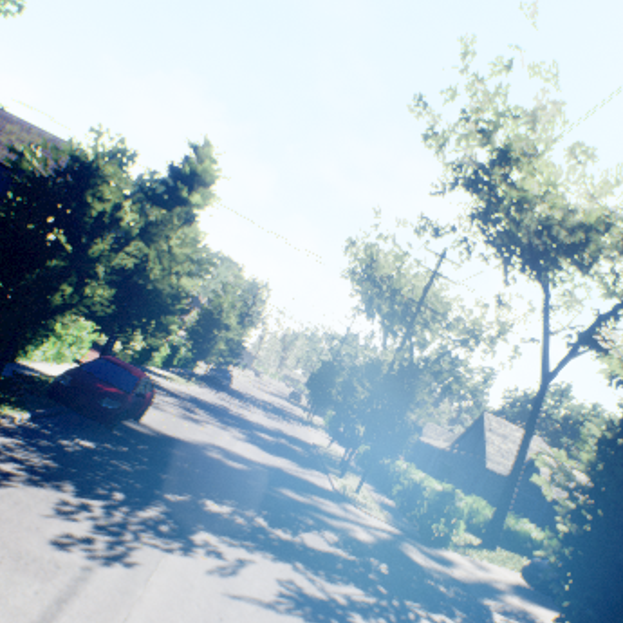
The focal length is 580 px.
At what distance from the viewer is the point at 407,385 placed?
24.2m

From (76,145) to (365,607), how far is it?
12282mm

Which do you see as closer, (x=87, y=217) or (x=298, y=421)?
(x=87, y=217)

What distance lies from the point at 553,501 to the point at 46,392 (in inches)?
1091

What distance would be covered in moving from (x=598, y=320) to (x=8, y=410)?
74.7 ft

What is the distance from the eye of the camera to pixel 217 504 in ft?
44.1

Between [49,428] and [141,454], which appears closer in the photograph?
[49,428]

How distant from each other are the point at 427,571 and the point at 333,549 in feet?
11.7

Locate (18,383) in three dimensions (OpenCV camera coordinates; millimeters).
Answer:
(-8062, 2139, 16899)

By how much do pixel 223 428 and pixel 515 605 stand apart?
15014 millimetres

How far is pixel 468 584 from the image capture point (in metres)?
16.2

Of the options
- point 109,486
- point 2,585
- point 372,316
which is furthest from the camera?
point 372,316

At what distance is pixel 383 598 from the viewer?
1145 centimetres

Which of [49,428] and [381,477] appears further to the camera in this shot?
[381,477]

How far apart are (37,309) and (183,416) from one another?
475 inches

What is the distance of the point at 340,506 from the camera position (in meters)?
19.8

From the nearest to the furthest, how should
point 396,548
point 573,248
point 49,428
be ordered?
point 49,428 → point 396,548 → point 573,248

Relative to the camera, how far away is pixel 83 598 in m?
6.89

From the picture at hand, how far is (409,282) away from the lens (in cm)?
3823

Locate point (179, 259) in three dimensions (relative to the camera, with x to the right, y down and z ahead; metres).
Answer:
(-4.74, -1.77, 22.28)

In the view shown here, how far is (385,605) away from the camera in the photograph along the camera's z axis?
11051 millimetres

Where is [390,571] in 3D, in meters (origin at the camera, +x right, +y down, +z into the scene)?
(2.03, 6.62, 13.85)

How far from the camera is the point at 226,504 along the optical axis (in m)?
13.8
